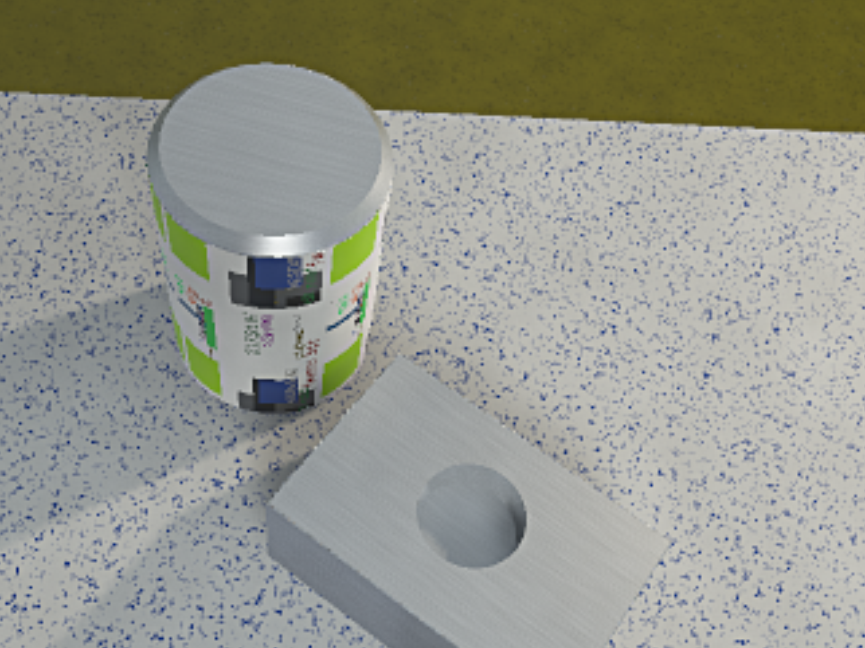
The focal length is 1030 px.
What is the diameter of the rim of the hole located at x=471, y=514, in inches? Around 1.4 inches
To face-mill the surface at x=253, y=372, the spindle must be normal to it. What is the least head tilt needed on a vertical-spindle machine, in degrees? Around 90°
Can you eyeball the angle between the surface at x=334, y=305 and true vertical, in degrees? Around 0°
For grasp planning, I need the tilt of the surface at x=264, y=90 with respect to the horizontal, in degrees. Around 0°
